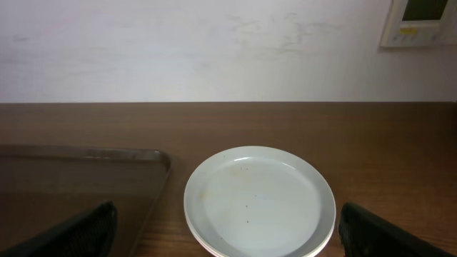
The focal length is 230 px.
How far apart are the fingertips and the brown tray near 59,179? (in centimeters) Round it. 38
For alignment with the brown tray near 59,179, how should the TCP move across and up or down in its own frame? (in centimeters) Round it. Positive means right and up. (-27, -15)
